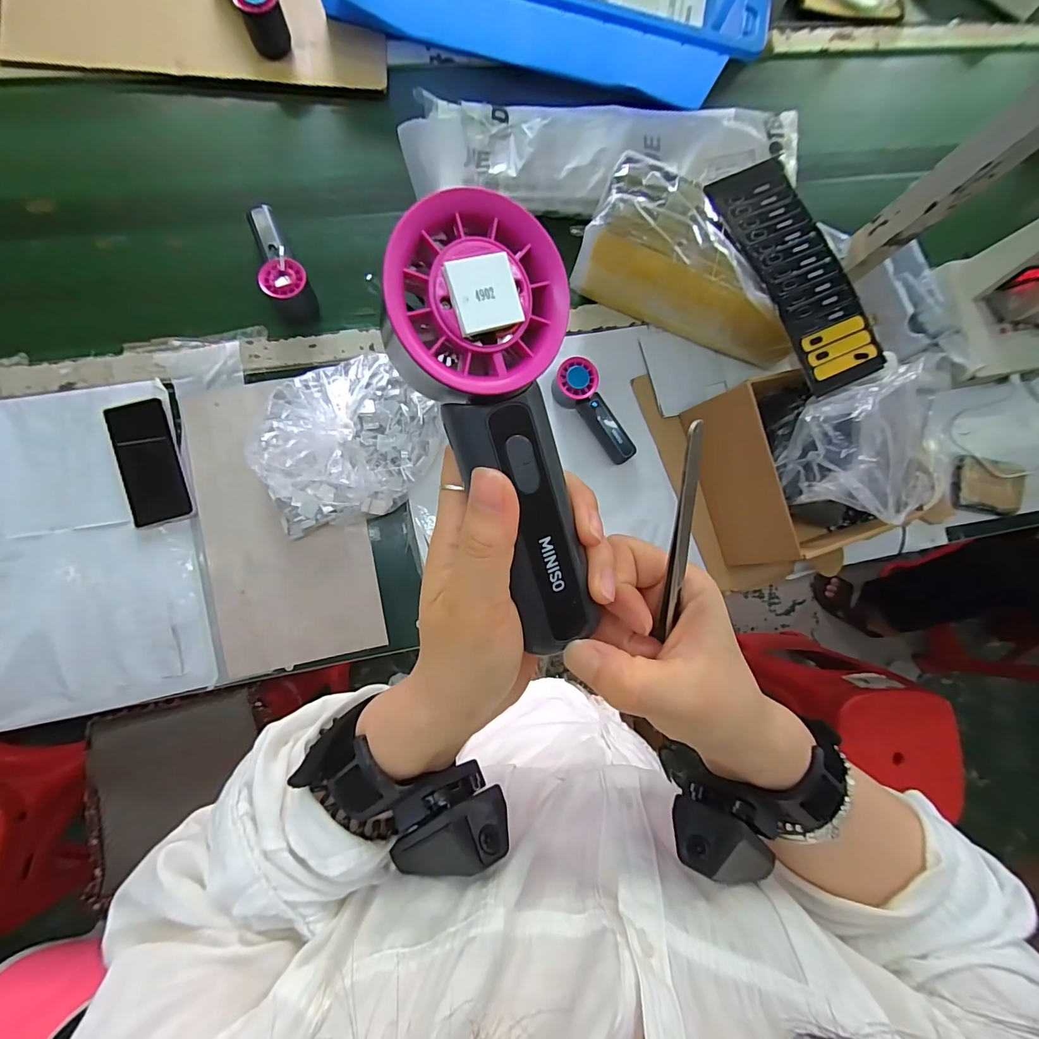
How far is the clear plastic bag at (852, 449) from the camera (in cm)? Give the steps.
Endpoints: (776, 459), (947, 459)
Physical span ≈ 21.0 cm
Apparent span = 947 - 776 = 171 px
Focal length ≈ 440 px
Distance = focal length · physical span / apparent span = 440 · 21.0 / 171 = 54.0 cm
